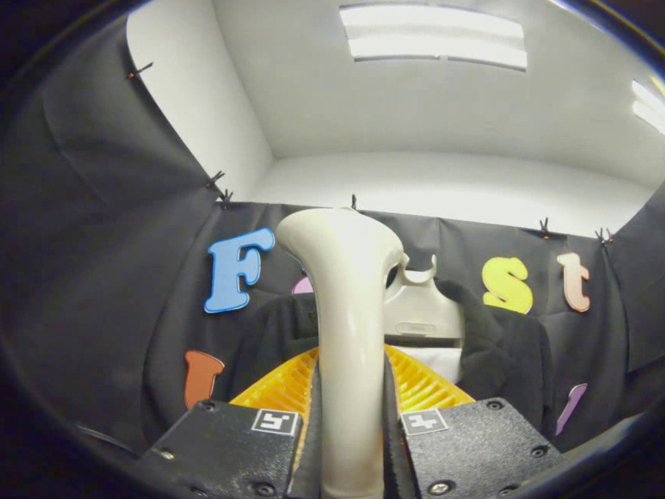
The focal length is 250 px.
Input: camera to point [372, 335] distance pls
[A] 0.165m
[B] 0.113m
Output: B
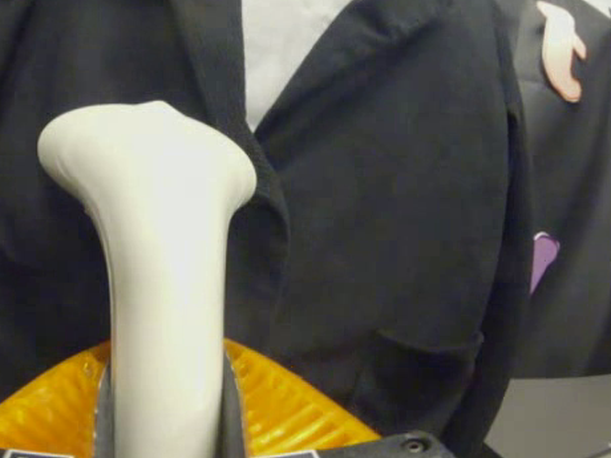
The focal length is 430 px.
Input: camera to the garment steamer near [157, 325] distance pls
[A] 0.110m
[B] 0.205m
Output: A
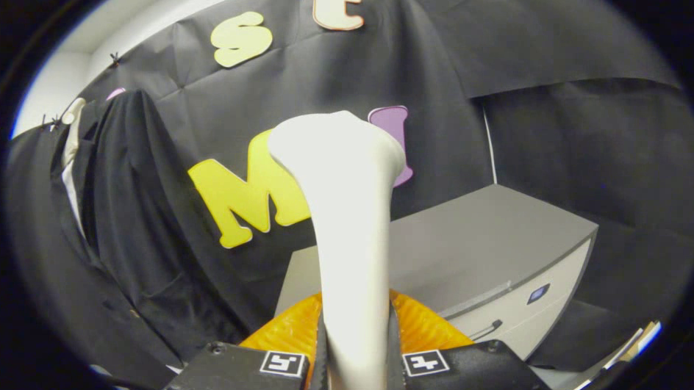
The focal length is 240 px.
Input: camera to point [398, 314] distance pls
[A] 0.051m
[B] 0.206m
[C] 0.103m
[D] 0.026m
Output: C
